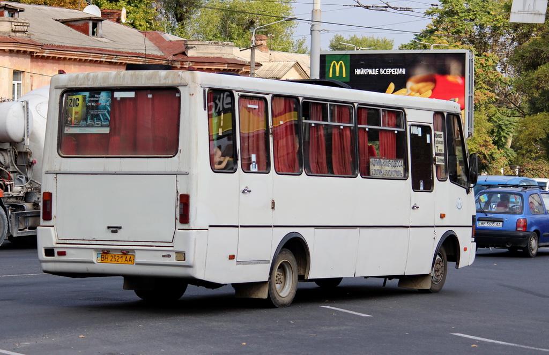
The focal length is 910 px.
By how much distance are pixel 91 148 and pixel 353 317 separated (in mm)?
3619

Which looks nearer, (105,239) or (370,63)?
(105,239)

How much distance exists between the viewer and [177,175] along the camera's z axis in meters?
9.87

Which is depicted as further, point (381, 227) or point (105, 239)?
point (381, 227)

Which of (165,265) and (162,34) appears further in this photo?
(162,34)

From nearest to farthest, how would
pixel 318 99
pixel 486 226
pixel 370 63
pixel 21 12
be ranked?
1. pixel 318 99
2. pixel 486 226
3. pixel 370 63
4. pixel 21 12

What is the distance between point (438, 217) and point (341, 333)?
495cm

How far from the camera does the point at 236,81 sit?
1045cm

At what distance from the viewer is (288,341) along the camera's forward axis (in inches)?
343

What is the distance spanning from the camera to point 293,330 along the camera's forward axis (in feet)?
30.8

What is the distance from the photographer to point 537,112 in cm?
4828

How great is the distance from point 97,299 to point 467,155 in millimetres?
6457

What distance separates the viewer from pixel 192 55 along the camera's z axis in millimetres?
54906

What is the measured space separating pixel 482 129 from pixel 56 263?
167 feet

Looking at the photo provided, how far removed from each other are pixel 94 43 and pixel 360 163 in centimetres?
3931

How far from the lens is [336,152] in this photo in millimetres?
11898

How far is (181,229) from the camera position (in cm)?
978

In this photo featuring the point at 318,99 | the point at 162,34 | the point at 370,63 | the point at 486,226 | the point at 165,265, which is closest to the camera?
the point at 165,265

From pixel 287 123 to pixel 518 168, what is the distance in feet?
173

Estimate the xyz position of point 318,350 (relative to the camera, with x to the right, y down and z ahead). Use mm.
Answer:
(405, 1589, 8305)

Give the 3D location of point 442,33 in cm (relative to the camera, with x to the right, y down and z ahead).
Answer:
(1092, -937, 5900)

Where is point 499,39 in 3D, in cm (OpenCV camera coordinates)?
(1528, -934, 6153)

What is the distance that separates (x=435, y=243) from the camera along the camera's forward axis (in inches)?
543
